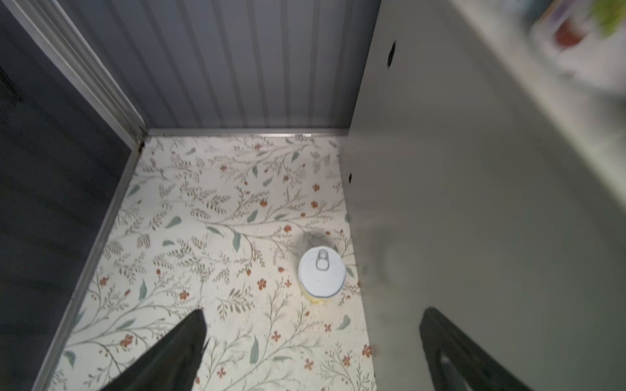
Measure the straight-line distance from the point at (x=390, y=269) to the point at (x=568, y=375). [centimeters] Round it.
about 18 centimeters
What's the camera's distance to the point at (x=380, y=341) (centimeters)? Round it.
about 30 centimeters
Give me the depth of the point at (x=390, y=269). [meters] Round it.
about 0.27 meters
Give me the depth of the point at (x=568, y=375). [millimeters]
about 92 millimeters
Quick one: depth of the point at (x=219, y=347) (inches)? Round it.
about 13 inches
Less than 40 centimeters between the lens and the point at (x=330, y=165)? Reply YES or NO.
NO
